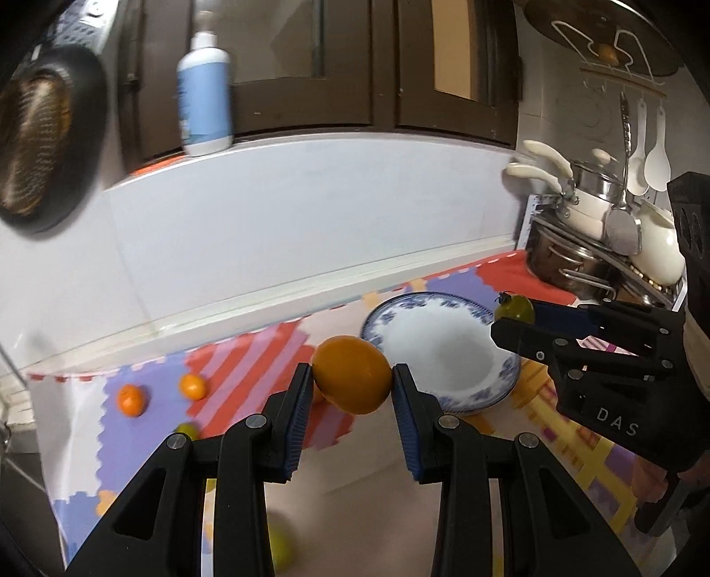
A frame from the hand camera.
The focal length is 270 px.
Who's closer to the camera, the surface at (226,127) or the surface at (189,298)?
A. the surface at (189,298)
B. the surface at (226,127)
B
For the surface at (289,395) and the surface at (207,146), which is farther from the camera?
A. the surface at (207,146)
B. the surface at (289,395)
A
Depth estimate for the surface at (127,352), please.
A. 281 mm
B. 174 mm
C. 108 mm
A
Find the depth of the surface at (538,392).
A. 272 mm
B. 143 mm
A
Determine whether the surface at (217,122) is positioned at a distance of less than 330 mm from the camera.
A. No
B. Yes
B
